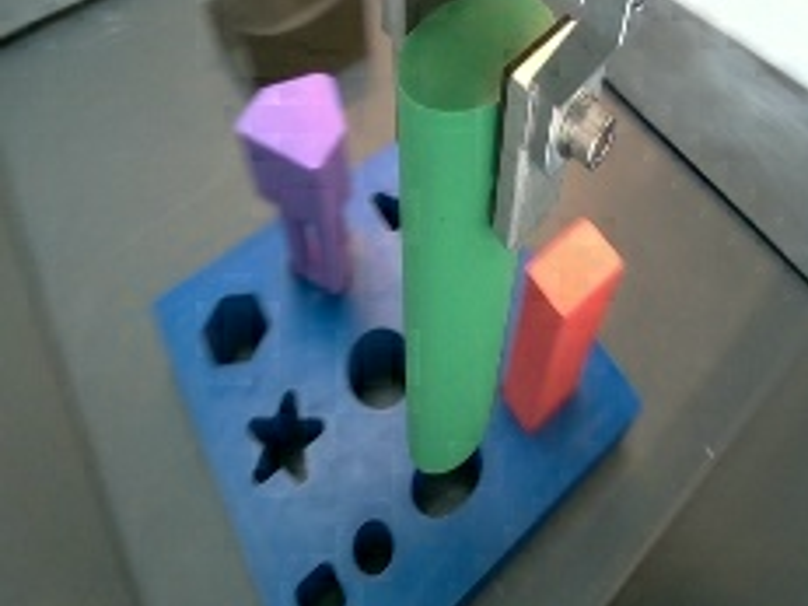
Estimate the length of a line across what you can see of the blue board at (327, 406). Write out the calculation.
Real size ≈ 24.1 cm
Edge pixels: (193, 277), (495, 569)
Apparent size = √((495 - 193)² + (569 - 277)²) = 420 px
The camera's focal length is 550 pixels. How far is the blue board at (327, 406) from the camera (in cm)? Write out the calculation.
Depth = focal length · real size / apparent size = 550 · 24.1 / 420 = 31.6 cm
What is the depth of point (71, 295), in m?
0.421
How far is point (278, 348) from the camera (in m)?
0.350
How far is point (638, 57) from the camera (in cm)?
51.7
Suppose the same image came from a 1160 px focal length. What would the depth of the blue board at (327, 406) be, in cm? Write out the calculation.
Depth = focal length · real size / apparent size = 1160 · 24.1 / 420 = 66.6 cm
